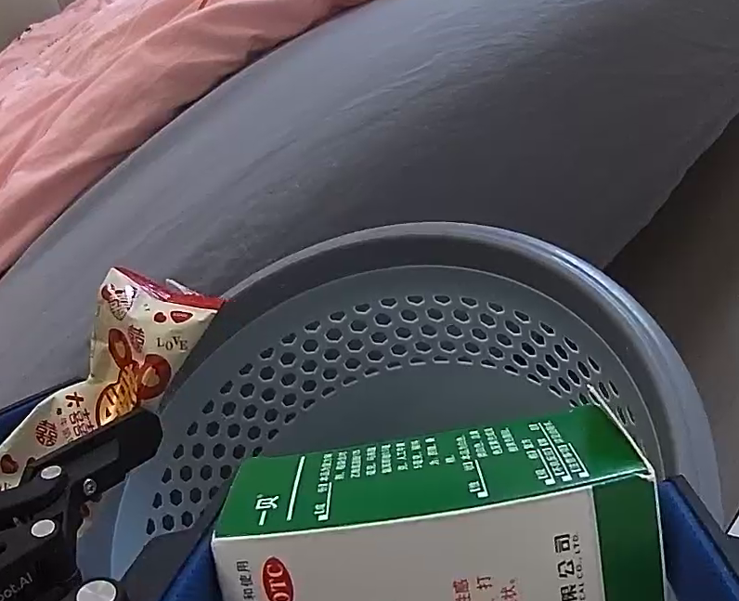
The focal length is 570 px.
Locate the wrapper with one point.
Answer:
(132, 358)

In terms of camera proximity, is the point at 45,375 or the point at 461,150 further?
the point at 461,150

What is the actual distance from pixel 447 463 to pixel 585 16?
428 millimetres

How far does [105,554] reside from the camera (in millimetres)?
222

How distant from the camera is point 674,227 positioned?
0.80 metres

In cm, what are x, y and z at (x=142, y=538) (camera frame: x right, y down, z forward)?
(-11.5, 11.3, 24.8)

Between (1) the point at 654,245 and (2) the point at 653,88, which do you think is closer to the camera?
(2) the point at 653,88

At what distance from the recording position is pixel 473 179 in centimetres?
38.7

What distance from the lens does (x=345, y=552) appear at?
0.09m

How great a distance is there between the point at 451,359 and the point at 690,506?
0.751 ft

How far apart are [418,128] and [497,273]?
0.15m

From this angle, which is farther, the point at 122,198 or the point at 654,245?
the point at 654,245

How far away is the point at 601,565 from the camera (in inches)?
3.32

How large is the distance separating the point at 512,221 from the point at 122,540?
0.34 m

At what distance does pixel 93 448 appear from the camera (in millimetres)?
162

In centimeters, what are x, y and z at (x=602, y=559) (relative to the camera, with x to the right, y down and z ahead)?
(3.9, 4.5, 8.4)

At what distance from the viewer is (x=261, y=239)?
335mm

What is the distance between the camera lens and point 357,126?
35.7 centimetres
